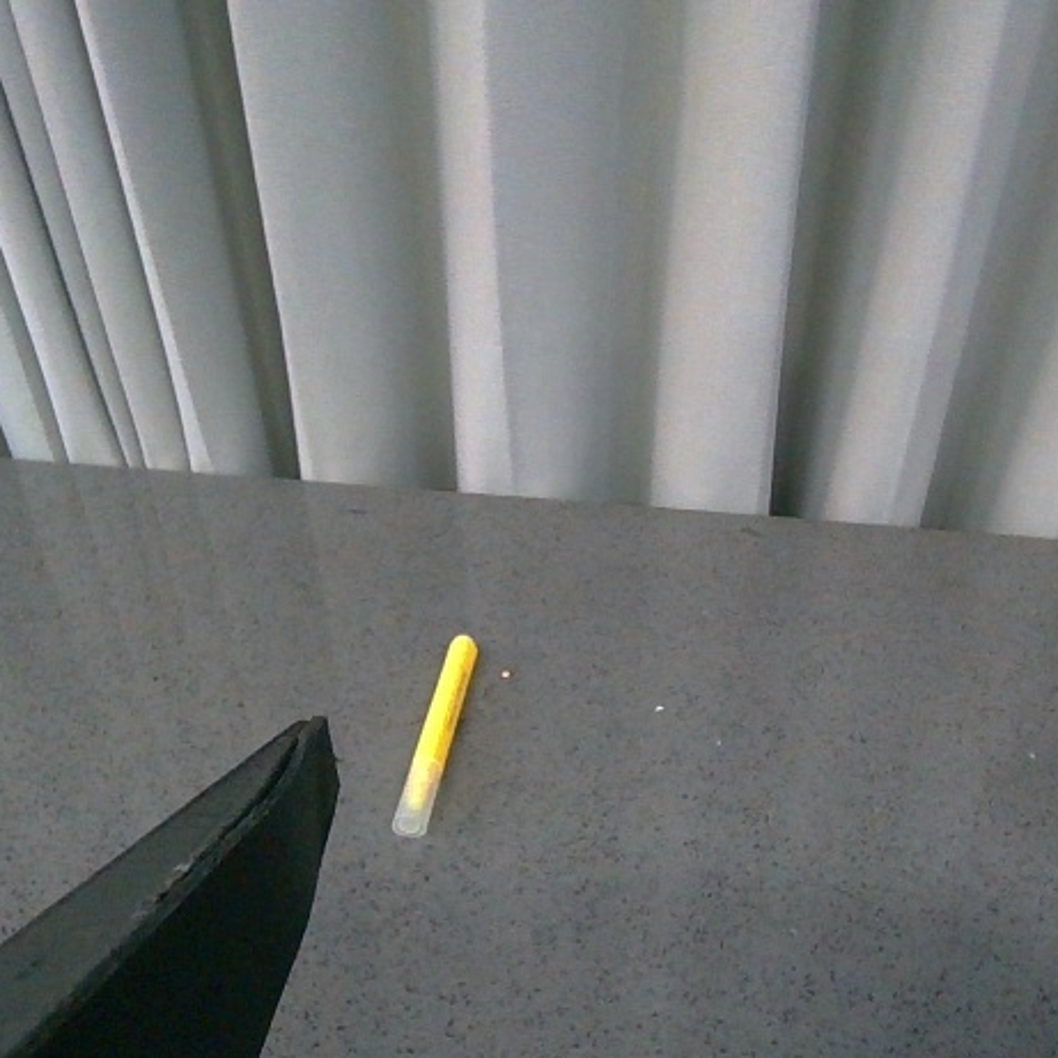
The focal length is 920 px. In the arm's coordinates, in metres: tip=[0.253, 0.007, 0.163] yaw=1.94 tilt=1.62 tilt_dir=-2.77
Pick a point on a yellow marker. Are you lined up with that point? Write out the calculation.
Yellow marker: at (411, 820)
Going straight down, the gripper lands: below the image
Offset right in the image ≈ -0.092 m
Offset up in the image ≈ 0.228 m
Image right, in the arm's axes = (cos(yaw), sin(yaw)) = (cos(1.94), sin(1.94)) = (-0.361, 0.933)
Image up, in the arm's axes = (-sin(yaw), cos(yaw)) = (-0.933, -0.361)
Move = offset right × image right + offset up × image up = -0.092 × (-0.361, 0.933) + 0.228 × (-0.933, -0.361) = (-0.180, -0.168) m
New position = tip + move = (0.253, 0.007) + (-0.180, -0.168) = (0.073, -0.161) m
Distance to move = √((-0.180)² + (-0.168)²) = 0.246 m
Lined up (within 0.02 m)? 0.246 ≥ 0.02, so no
